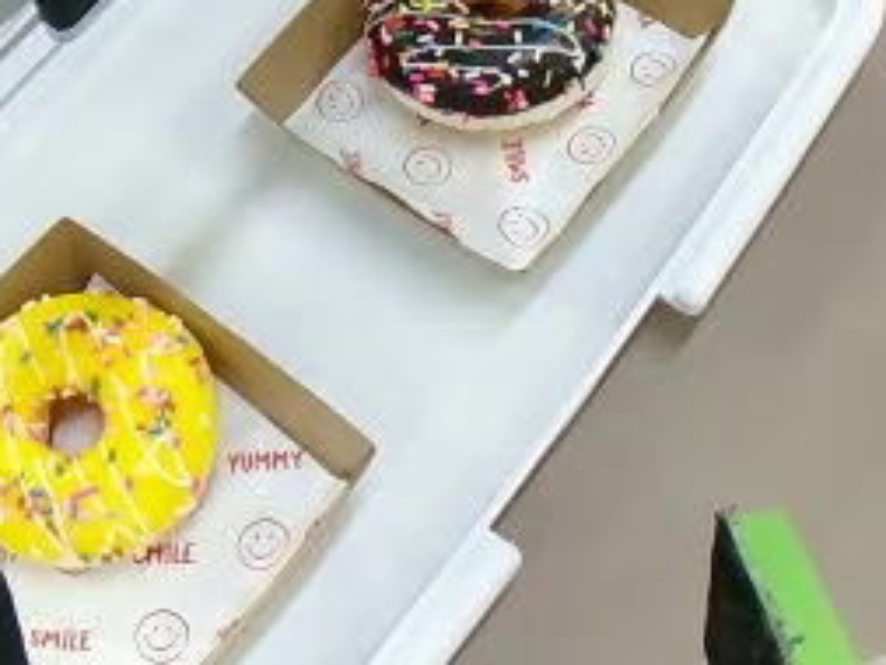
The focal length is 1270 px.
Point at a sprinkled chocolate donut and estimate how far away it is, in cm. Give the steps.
Position in the image: (488, 5)
Endpoints: (365, 15), (614, 15)
Size in the image = 614 - 365 = 249 px
True size: about 9.1 cm
Depth = focal length * true size / size in the image = 1270 * 9.1 / 249 = 46.4 cm
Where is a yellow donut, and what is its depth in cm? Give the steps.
Position in the image: (124, 355)
Endpoints: (80, 295), (80, 568)
Size in the image = 568 - 295 = 273 px
True size: about 9.1 cm
Depth = focal length * true size / size in the image = 1270 * 9.1 / 273 = 42.3 cm
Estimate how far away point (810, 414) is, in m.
0.411
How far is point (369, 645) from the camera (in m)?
0.383
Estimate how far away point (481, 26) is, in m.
0.452
